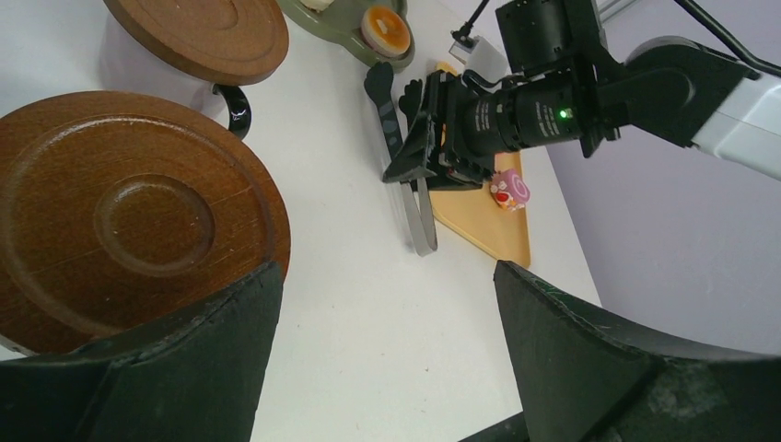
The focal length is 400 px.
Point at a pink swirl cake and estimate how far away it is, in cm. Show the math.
Position in the image: (509, 189)
Edge pixels: (494, 200), (523, 181)
Size in pixels = sqrt((523 - 494)**2 + (200 - 181)**2) = 35 px
Real size ~ 5.5 cm
Depth = focal length * real size / size in pixels = 400 * 5.5 / 35 = 62.9 cm
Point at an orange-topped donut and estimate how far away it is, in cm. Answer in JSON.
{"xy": [384, 28], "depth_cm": 50.7}
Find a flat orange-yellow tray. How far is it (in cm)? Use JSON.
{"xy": [479, 226], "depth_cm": 54.4}
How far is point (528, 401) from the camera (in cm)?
11.5
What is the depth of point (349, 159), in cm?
41.8
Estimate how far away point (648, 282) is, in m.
0.749
